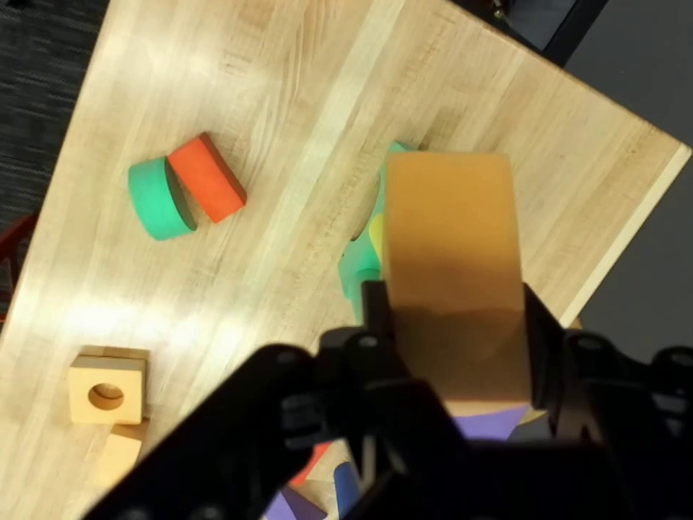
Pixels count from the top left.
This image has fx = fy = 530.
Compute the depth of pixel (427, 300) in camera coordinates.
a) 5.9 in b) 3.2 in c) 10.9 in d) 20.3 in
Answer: a
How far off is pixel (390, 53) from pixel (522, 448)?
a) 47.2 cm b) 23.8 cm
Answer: a
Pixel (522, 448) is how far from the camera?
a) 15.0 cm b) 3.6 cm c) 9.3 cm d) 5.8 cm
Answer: c
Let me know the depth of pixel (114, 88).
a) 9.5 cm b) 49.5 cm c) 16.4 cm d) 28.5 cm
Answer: b
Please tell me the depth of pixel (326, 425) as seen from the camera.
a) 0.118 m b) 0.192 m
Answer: a
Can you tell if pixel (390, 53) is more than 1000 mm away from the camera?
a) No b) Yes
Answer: a
